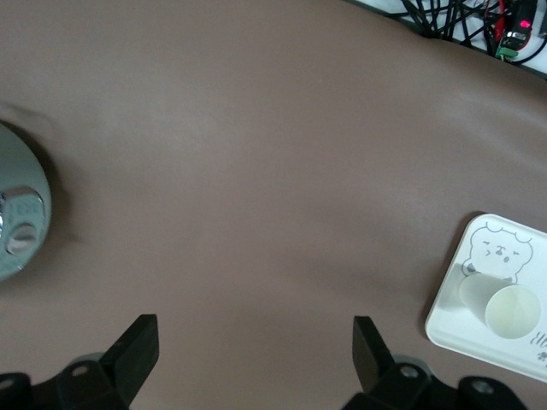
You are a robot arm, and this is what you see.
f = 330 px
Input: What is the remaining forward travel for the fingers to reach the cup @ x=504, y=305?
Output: Estimated 26.1 centimetres.
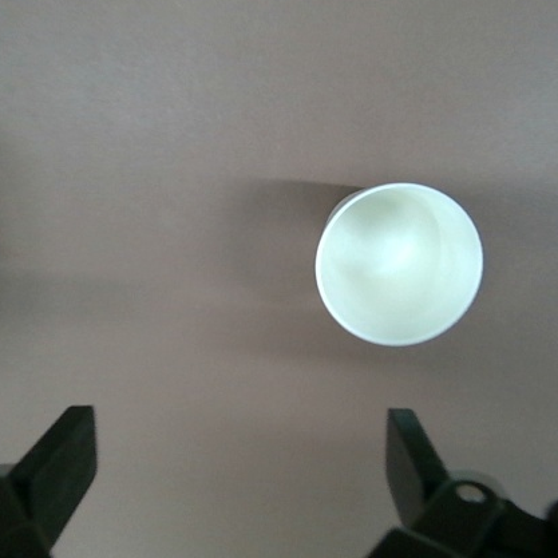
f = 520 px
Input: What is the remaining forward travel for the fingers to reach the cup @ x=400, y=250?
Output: Estimated 16.0 centimetres.
